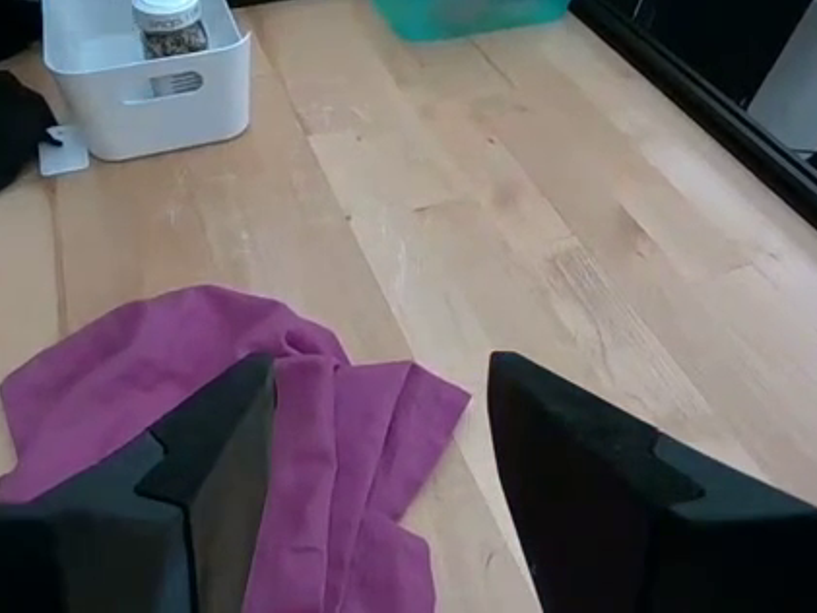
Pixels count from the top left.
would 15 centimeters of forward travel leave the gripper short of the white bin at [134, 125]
yes
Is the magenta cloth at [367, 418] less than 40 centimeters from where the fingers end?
yes
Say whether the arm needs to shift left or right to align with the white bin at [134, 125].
Left!
